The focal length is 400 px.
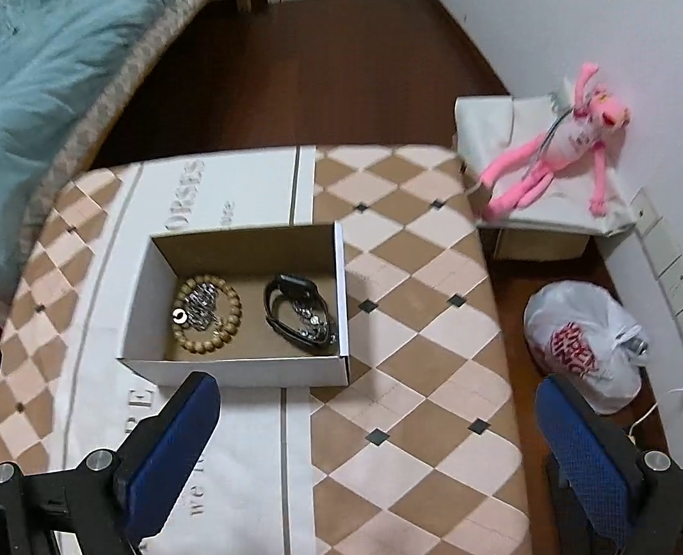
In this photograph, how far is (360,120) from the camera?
1225 mm

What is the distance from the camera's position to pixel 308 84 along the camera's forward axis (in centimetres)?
136.2

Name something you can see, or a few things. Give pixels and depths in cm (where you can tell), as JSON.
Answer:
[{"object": "white plastic bag", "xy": [585, 342], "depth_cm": 57.9}, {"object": "white cardboard box", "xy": [140, 304], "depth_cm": 30.7}, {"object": "black band", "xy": [296, 317]}, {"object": "pink plush toy", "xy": [565, 150], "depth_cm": 71.9}, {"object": "wooden bead bracelet", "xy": [207, 309]}]

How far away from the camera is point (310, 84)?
136.2 cm

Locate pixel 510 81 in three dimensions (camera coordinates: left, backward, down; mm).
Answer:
(-569, -1144, -673)

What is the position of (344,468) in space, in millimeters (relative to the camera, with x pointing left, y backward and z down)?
(0, -284, 149)

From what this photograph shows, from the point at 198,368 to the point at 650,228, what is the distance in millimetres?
804

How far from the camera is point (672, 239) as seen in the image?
0.542m

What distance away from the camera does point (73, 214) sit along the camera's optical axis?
448 mm

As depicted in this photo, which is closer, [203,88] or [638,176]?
[638,176]

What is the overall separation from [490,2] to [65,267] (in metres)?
1.536

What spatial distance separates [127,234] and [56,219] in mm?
150

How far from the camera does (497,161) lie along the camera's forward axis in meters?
0.777

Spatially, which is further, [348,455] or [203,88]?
[203,88]

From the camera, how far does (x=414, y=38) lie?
5.197ft

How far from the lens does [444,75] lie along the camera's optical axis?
1.388m

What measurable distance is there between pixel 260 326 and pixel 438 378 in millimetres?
163

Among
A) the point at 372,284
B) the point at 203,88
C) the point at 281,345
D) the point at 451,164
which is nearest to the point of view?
the point at 281,345
